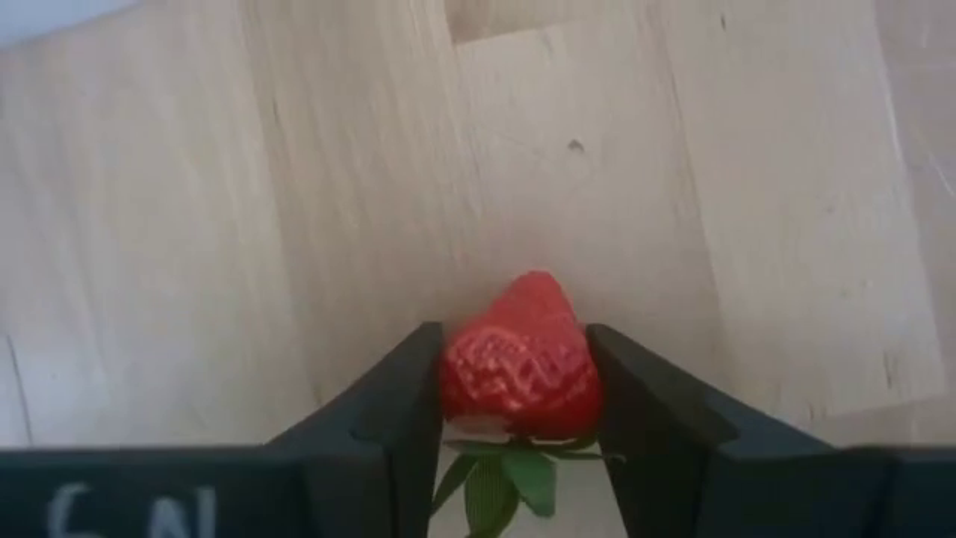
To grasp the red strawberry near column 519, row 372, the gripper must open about 26 millimeters.
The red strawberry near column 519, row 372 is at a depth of 83 millimeters.
